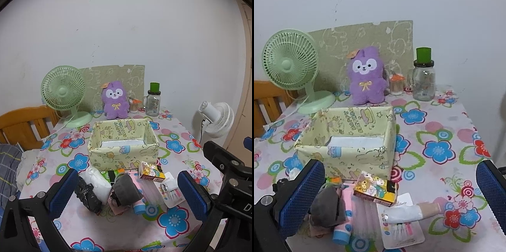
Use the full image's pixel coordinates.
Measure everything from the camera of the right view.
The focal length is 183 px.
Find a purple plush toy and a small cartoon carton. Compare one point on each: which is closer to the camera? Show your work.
Purple plush toy: pixel (366, 77), depth ≈ 63.9 cm
Small cartoon carton: pixel (375, 191), depth ≈ 30.2 cm
Compare the depths: 30.2 < 63.9
Closer: small cartoon carton
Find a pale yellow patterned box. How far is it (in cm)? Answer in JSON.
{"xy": [348, 152], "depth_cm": 31.7}
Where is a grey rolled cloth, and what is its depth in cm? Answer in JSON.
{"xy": [327, 205], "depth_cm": 25.5}
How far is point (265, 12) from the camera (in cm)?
57.5
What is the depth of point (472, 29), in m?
0.66
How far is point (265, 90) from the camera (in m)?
0.73
